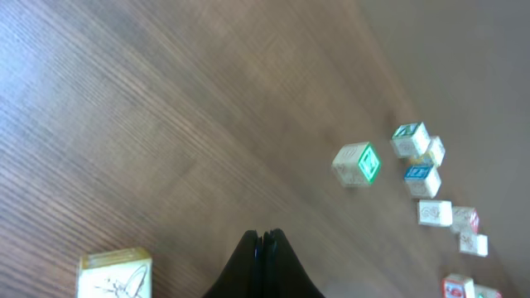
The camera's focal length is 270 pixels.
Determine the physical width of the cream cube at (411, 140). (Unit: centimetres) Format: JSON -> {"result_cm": 4.6}
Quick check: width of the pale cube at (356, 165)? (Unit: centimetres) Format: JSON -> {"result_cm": 4.7}
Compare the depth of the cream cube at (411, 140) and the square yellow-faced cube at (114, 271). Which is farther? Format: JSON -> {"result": "cream cube"}
